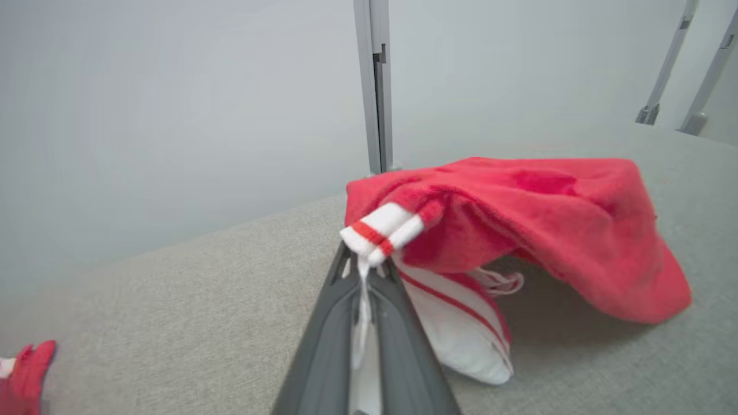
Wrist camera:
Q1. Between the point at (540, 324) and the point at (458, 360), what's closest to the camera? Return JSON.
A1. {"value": "point at (458, 360)"}

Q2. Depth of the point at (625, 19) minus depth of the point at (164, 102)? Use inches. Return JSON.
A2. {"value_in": 10.1}

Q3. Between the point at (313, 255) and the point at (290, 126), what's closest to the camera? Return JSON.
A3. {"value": "point at (313, 255)"}

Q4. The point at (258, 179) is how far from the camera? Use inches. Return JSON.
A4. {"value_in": 22.4}

